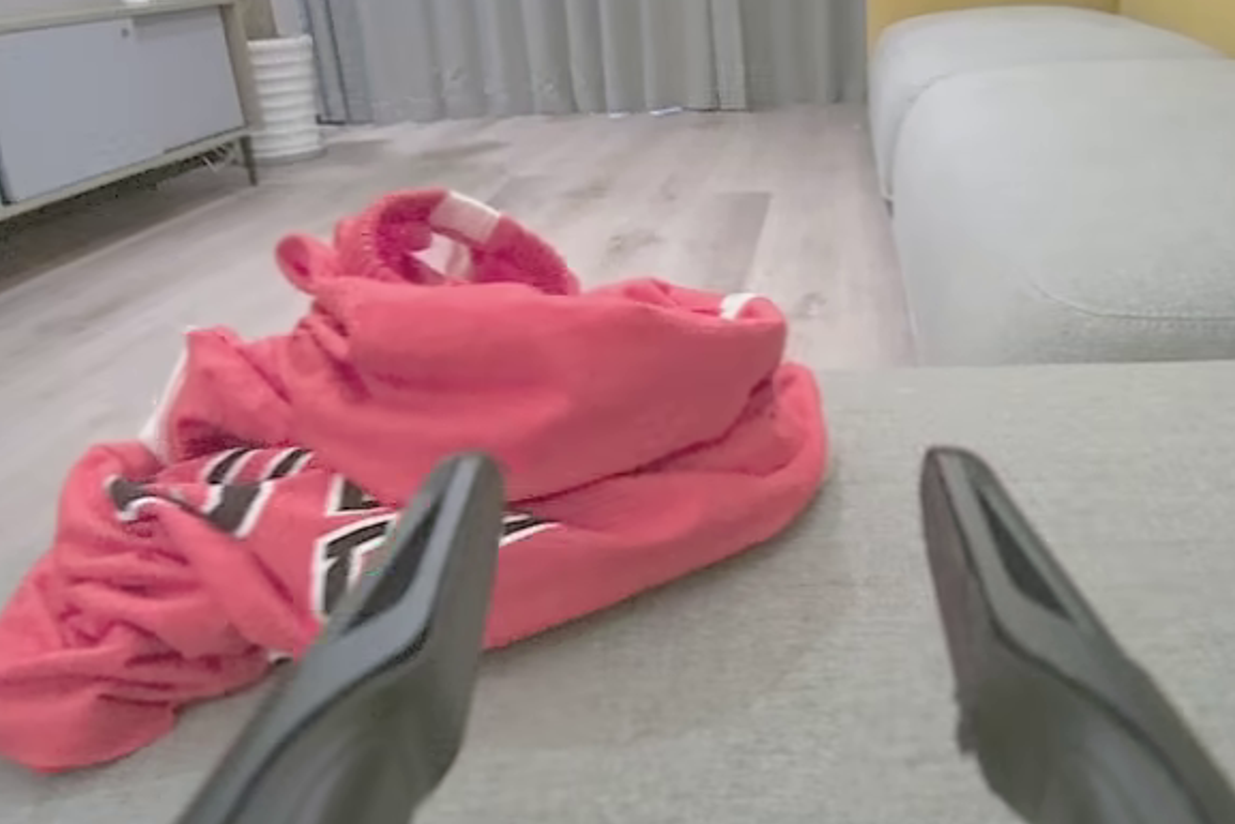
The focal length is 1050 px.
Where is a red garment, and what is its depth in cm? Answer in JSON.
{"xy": [623, 392], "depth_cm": 27.6}
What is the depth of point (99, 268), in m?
2.21
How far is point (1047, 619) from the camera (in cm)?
8.4
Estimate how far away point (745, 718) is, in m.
0.26
